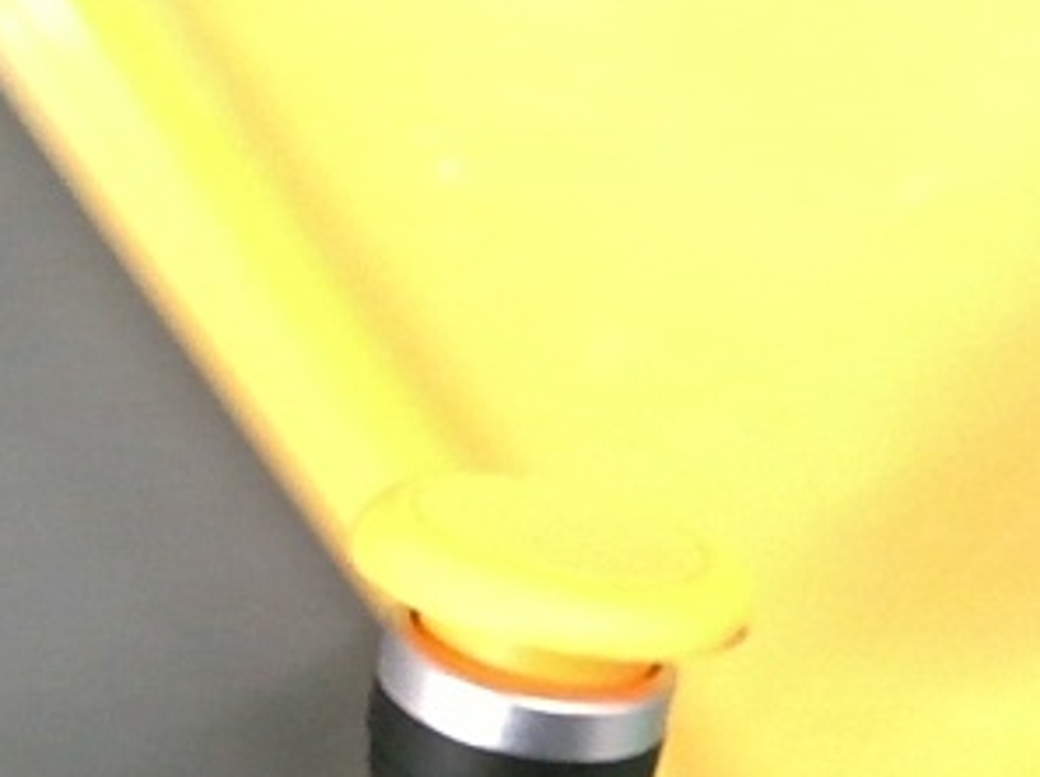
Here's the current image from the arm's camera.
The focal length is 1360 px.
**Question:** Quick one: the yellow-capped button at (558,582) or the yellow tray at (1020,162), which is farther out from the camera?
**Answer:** The yellow tray is deeper.

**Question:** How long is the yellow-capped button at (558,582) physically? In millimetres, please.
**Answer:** Around 38 millimetres long.

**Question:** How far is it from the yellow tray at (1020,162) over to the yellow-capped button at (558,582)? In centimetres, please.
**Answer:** 20.4 centimetres

